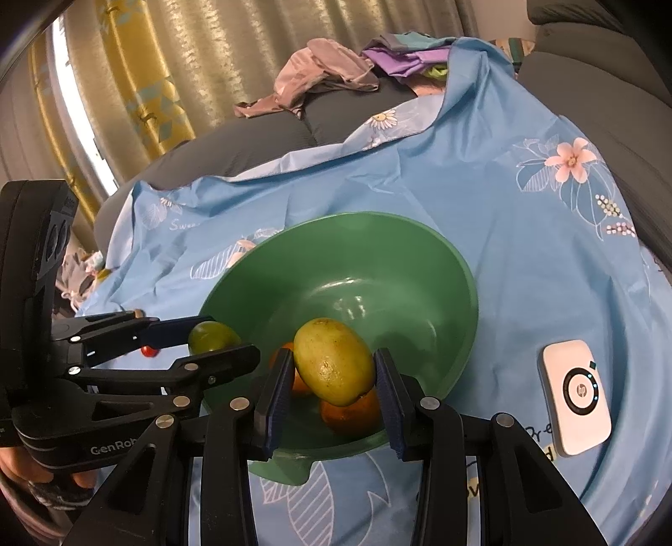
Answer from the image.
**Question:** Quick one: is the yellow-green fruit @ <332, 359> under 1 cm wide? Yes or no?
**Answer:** no

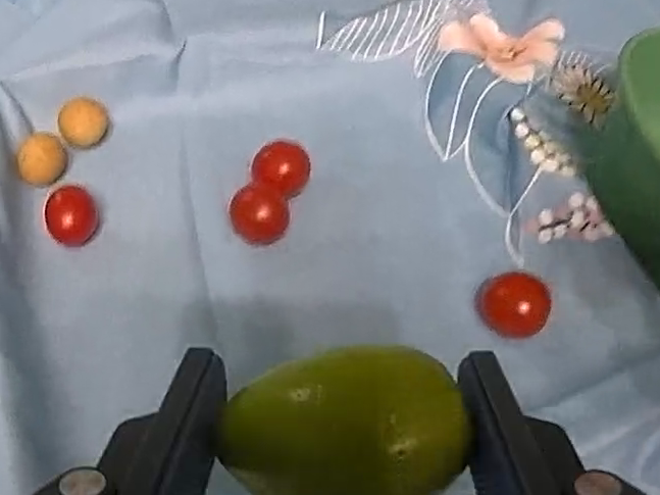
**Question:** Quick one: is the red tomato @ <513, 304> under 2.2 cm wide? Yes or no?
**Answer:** no

